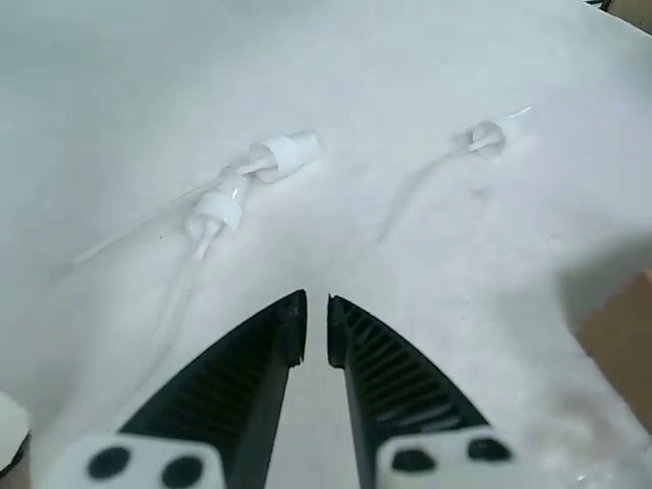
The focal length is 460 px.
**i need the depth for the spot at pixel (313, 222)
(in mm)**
252 mm

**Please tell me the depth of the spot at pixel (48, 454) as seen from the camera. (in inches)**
6.7 in

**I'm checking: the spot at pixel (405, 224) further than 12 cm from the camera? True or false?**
true

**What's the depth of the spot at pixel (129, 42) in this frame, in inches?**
13.5 in

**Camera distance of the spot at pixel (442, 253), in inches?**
9.7 in

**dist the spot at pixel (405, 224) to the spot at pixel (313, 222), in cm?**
5.2 cm

